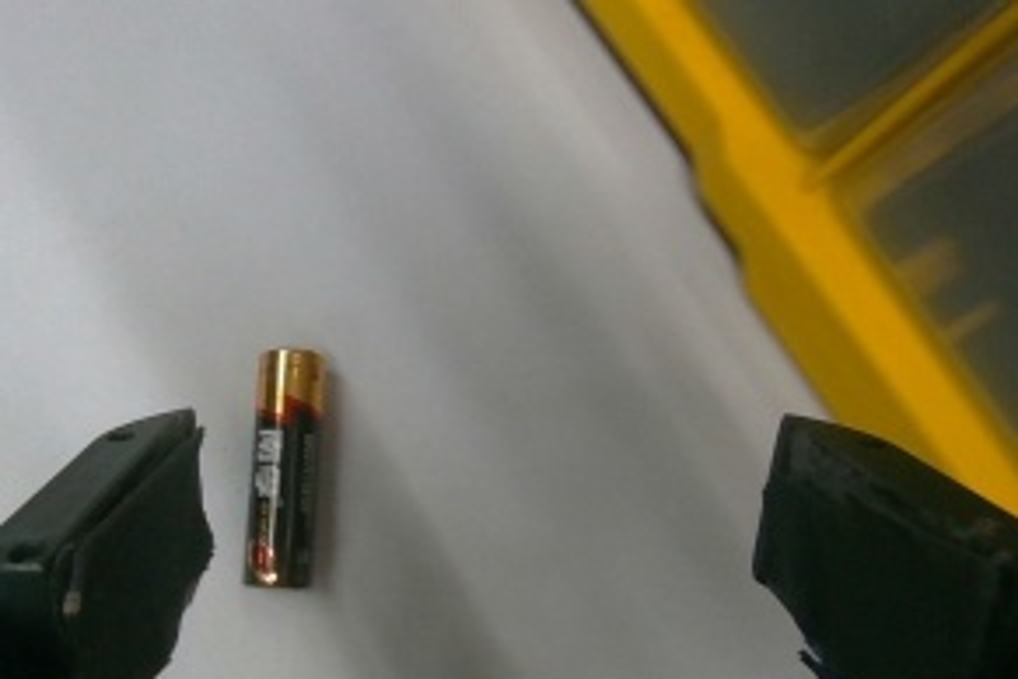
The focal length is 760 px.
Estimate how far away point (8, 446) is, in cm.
16.4
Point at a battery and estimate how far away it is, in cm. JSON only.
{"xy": [288, 463], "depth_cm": 15.4}
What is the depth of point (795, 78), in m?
0.153
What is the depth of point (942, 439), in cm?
15.4
